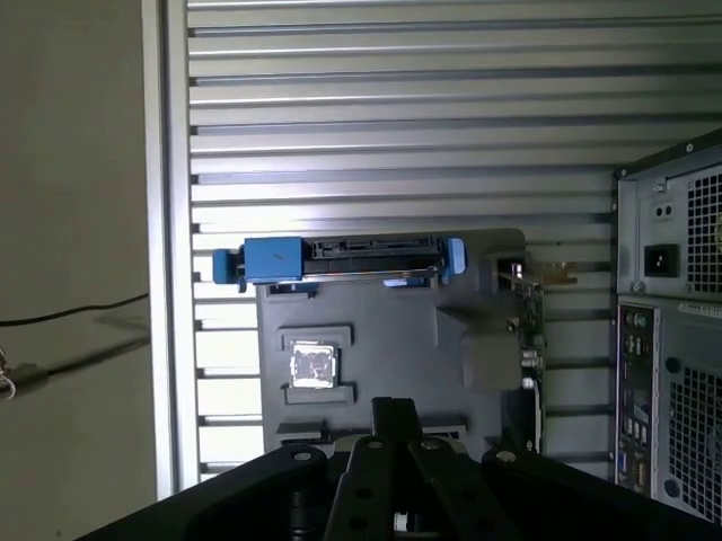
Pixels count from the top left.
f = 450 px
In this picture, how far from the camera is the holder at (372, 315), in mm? 355 millimetres
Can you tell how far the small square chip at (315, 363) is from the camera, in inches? 13.6 inches
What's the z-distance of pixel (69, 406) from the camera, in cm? 115.3 centimetres
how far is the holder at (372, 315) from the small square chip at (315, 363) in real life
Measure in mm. 59 millimetres
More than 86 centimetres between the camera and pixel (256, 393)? no
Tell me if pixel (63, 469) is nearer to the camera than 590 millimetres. no
